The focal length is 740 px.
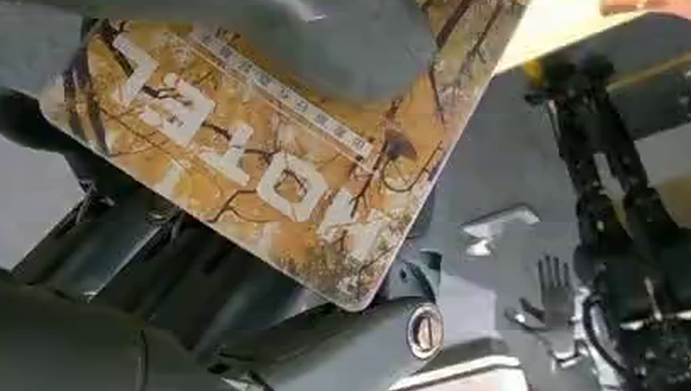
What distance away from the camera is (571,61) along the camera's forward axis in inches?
88.26

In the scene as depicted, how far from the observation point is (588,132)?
85.67 inches

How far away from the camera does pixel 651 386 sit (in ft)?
6.196

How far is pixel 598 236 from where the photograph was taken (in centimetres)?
204.1
